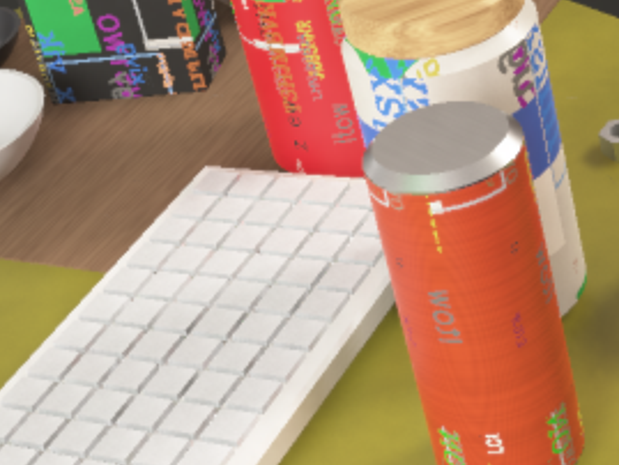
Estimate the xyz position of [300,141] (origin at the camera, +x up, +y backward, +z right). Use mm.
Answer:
(41, -858, -4)

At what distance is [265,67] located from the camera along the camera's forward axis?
84.5 cm

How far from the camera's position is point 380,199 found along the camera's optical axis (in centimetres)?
61.4

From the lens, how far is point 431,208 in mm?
603

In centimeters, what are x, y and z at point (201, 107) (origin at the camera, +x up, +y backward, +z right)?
(6.3, -96.5, -5.5)

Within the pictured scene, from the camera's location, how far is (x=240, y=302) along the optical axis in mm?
777

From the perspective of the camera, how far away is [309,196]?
834 mm

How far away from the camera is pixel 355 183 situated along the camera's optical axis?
0.835m

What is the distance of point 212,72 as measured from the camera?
0.985 meters

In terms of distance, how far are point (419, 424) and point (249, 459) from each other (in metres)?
0.066

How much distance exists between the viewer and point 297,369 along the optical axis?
2.413 feet

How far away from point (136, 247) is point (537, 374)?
0.250 m

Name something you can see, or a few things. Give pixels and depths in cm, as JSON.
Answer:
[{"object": "can", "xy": [477, 298], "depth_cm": 62.1}, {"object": "jar", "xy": [300, 12], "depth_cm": 81.7}]
